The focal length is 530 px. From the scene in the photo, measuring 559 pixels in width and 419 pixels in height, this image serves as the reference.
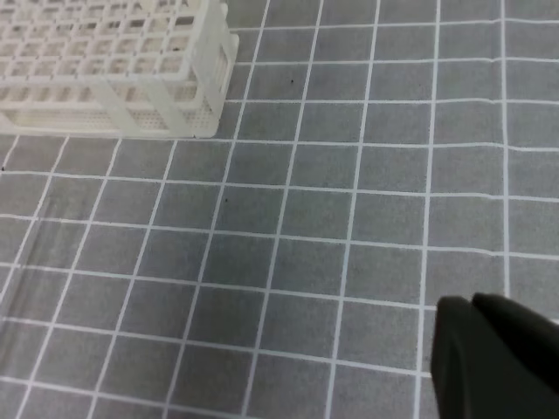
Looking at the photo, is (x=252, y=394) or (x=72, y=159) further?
(x=72, y=159)

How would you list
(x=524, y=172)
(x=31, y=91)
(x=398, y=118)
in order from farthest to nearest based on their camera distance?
(x=31, y=91), (x=398, y=118), (x=524, y=172)

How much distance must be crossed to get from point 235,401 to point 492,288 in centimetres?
16.2

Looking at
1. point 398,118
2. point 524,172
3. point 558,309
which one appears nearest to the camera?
point 558,309

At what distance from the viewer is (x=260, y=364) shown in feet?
1.033

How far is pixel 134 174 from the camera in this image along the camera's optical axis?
15.78 inches

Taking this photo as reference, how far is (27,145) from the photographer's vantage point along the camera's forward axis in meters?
0.438

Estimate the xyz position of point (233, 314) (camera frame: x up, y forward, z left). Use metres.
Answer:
(-0.057, 0.333, 0.023)

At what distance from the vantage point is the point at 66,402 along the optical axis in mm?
329

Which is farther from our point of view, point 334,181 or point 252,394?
point 334,181

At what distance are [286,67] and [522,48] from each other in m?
0.171

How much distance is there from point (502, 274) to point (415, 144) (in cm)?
10.5

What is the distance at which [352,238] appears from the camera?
1.115ft

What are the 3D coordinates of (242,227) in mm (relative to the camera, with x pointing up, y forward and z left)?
(-2, 360, 19)

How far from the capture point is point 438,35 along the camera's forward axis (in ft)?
1.319

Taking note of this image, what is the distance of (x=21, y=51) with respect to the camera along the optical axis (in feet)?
1.300

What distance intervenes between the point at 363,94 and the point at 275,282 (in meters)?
0.157

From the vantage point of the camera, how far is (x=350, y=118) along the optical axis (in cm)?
38.4

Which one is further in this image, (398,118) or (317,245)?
(398,118)

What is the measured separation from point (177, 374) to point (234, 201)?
0.122m

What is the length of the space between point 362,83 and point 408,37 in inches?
2.11

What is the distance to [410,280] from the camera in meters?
0.320

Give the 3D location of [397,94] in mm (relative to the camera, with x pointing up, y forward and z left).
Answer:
(93, 385, -92)
